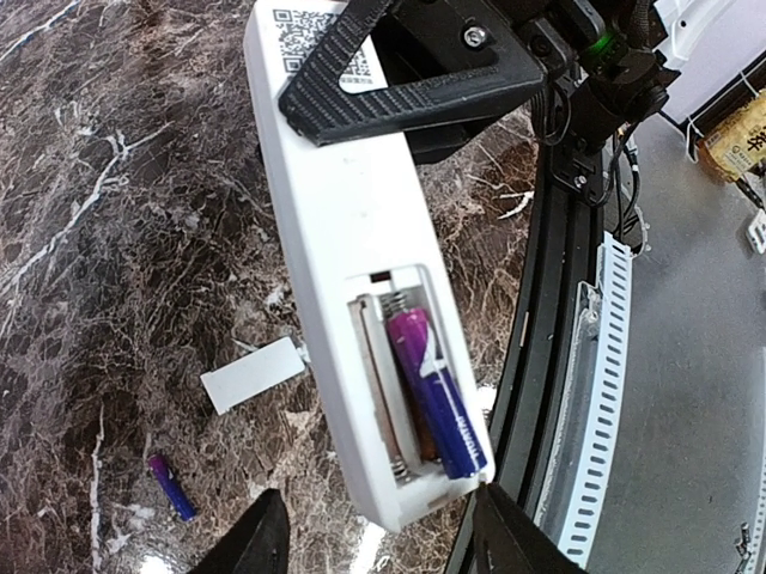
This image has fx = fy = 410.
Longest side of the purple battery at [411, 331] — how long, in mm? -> 47 mm.
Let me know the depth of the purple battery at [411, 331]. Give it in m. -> 0.093 m.
